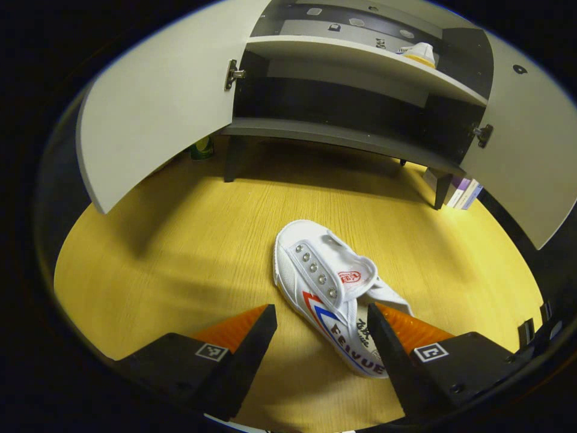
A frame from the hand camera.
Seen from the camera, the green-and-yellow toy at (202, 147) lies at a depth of 40.3 cm.
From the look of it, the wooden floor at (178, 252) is 23.3 cm from the camera.
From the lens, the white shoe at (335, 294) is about 13.7 cm away.
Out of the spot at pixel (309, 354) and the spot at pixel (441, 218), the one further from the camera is the spot at pixel (441, 218).
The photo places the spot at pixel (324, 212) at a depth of 31.5 cm.
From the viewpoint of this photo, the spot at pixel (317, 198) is 34.5 cm away.
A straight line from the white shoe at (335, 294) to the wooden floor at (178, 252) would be 21.5 cm long.
